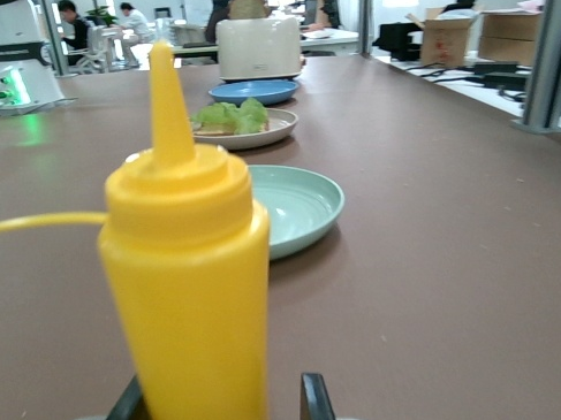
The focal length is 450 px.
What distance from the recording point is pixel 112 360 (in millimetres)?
262

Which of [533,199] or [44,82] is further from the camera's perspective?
[44,82]

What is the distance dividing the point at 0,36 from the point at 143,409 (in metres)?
1.165

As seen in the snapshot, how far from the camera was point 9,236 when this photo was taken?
42.7cm

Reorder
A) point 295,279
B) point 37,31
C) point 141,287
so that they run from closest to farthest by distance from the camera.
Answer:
point 141,287 → point 295,279 → point 37,31

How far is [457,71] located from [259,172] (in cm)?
100.2

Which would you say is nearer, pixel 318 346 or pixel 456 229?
pixel 318 346

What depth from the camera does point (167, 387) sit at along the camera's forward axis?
11.9 cm

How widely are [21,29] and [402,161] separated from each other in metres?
0.951

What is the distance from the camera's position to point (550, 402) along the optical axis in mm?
224

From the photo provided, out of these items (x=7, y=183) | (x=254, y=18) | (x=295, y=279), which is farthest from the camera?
(x=254, y=18)

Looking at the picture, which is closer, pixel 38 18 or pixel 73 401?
pixel 73 401

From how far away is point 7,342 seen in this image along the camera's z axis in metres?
0.279

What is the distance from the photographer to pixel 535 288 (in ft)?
1.035

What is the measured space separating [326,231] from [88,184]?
1.119 ft

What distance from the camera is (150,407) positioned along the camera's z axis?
0.129 meters

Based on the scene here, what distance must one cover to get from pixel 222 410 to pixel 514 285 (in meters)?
0.267

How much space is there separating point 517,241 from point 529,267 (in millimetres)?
44

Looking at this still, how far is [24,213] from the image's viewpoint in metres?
0.477

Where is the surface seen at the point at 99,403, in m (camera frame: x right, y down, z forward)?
(-0.098, 0.105, 0.231)

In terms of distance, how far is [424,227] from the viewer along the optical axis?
0.409 metres

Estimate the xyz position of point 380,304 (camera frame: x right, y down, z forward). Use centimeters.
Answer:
(6.8, 6.5, 30.4)

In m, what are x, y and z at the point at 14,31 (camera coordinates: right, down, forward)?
(-0.617, -0.414, 1.021)
